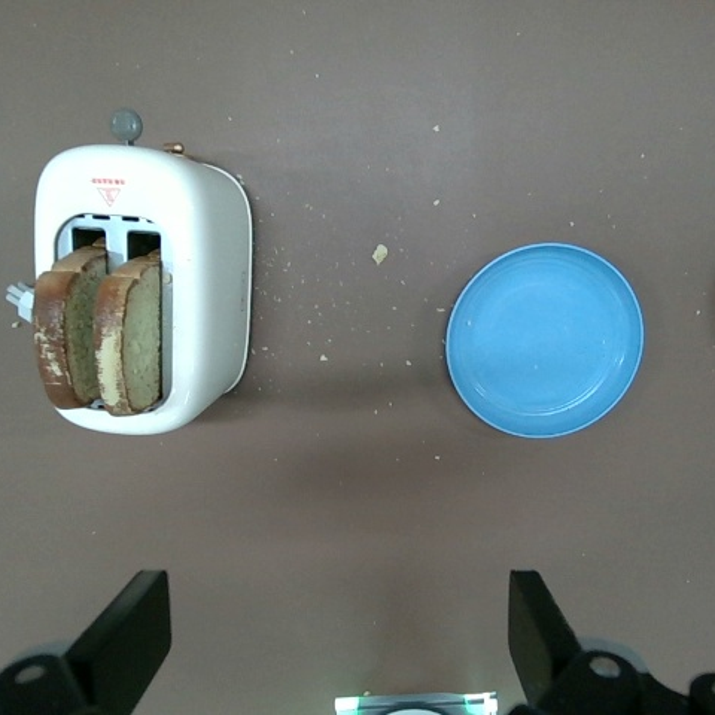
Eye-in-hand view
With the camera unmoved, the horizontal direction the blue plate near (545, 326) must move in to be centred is left.
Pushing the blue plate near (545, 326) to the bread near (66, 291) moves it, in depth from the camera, closer
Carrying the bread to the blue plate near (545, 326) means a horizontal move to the right in the frame.
